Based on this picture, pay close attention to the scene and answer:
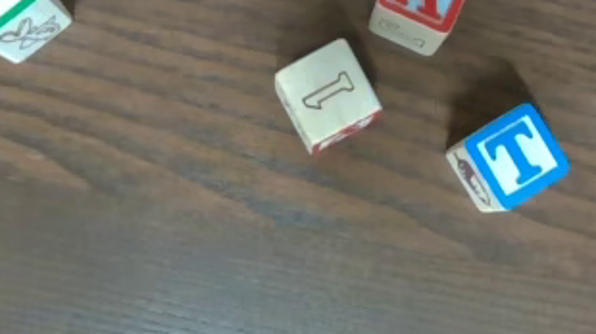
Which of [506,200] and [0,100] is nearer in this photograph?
[506,200]

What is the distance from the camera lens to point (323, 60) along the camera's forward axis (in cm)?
23.0

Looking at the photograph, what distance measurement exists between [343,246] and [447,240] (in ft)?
0.140

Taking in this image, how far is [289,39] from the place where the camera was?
0.262 metres

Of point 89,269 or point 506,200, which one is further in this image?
point 89,269

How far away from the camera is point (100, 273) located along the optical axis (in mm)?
253

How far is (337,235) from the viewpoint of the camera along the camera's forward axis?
25.4 centimetres

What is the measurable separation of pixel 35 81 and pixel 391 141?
0.148m

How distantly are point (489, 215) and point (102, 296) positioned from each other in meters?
0.161

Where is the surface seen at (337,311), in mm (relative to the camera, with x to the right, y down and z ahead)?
(16, 59, 251)

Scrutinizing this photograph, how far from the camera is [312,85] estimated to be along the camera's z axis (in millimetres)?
229

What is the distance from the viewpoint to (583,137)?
0.847 ft

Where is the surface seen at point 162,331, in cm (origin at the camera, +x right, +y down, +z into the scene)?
(-5.5, 6.7, 25.1)

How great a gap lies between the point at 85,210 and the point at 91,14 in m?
0.081

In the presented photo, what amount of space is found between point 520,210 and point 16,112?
0.691 ft

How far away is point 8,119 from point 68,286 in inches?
2.86

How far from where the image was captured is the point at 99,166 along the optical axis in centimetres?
25.7

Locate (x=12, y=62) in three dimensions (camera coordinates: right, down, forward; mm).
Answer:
(-117, -43, 261)

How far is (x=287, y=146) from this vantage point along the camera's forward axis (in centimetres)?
25.8

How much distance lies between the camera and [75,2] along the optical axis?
0.264 m
